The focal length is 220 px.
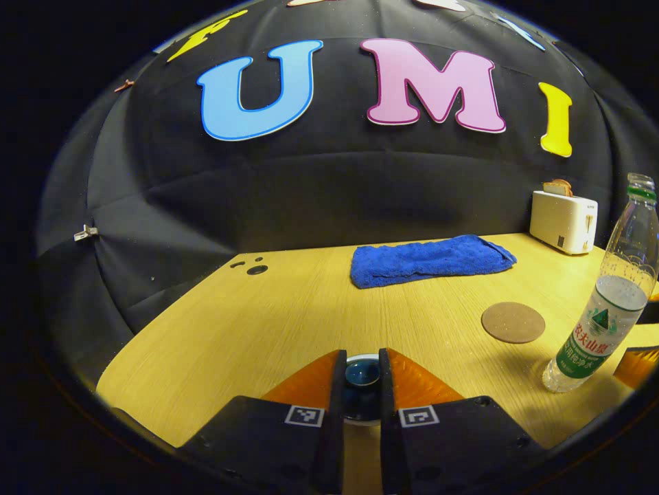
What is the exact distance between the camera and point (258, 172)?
1.585 ft

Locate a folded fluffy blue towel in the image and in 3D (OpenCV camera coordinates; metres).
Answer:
[429,260], at (0.189, 0.027, 0.386)

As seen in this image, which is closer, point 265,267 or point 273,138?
point 273,138

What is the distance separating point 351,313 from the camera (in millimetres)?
301

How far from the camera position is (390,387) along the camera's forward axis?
0.086 meters

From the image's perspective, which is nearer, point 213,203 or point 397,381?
point 397,381

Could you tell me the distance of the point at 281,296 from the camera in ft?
1.246

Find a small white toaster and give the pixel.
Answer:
[564, 220]

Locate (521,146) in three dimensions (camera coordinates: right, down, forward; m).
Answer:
(0.472, -0.305, 0.338)

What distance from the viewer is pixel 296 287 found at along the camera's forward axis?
0.405 metres

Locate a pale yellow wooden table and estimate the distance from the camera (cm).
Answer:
(276, 310), 33.7 cm

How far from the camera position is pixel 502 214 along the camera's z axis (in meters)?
0.451

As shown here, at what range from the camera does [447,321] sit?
23.6 centimetres

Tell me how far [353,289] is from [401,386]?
0.285 m

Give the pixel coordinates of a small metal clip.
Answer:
(86, 232)

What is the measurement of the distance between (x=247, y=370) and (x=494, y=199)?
25.29 inches

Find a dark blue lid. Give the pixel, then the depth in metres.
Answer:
(363, 375), 0.113 metres

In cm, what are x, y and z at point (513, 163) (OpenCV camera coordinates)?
(45.4, -25.0, 37.0)

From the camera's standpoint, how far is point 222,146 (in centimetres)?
44.7

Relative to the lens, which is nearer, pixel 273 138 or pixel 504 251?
pixel 504 251

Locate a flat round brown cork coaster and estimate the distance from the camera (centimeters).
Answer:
(513, 321), 18.8 centimeters

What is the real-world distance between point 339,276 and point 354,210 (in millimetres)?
191

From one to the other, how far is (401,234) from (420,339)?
0.363 m
